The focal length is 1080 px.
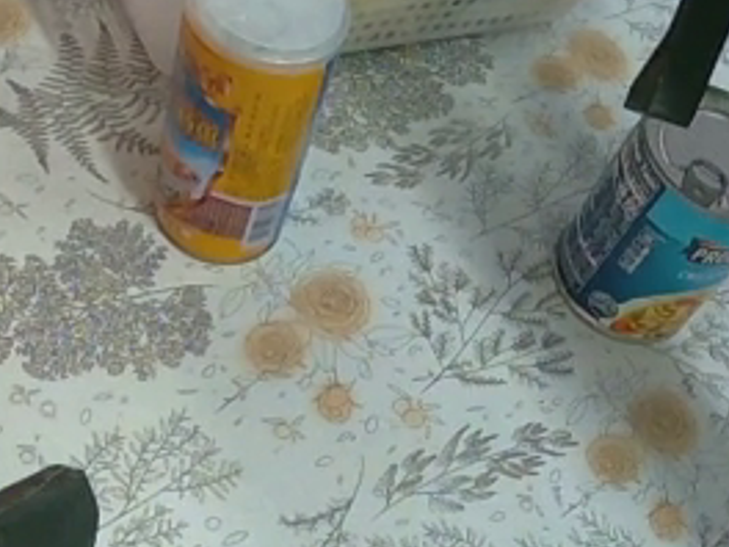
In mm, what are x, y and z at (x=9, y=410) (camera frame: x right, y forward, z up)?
(-150, 462, -59)

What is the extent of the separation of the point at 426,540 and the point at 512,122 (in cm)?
27.3

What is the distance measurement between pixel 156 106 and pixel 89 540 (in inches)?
17.57

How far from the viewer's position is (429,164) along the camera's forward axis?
60.5cm

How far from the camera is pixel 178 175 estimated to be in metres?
0.492

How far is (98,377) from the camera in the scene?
0.481m

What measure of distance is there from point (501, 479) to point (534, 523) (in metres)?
0.026

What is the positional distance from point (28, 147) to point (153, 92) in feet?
0.245

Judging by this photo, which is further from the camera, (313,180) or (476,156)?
(476,156)

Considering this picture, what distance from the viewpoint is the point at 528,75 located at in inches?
26.28

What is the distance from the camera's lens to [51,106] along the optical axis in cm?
55.9

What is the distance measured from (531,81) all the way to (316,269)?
210 mm

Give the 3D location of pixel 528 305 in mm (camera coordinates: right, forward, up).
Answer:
(87, 566, -17)

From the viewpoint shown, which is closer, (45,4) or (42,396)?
(42,396)

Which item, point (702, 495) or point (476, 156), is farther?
point (476, 156)

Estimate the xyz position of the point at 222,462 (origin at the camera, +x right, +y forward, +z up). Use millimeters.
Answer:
(-62, 473, -84)

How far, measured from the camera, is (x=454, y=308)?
0.553m

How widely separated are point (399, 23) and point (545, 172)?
0.118m

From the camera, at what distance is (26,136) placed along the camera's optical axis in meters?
0.545

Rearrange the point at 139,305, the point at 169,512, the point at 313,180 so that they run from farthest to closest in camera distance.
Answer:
1. the point at 313,180
2. the point at 139,305
3. the point at 169,512

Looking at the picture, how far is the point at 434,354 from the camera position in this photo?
20.99 inches

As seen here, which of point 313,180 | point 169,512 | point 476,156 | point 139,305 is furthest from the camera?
point 476,156

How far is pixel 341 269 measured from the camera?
549 millimetres
